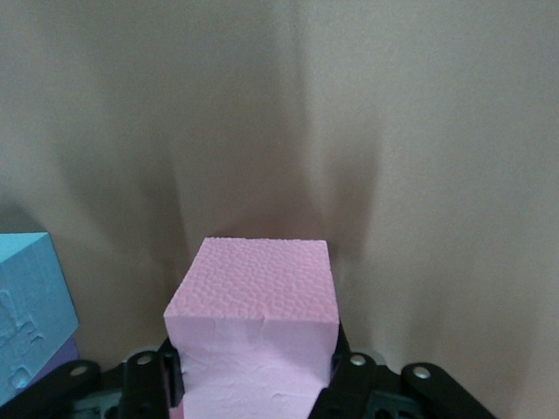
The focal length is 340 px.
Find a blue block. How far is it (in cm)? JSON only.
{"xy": [37, 313], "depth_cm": 16.6}
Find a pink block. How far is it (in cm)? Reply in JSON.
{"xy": [251, 314], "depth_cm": 11.4}
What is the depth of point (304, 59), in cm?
13.6
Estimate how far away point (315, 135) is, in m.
0.147
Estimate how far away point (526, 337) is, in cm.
18.2
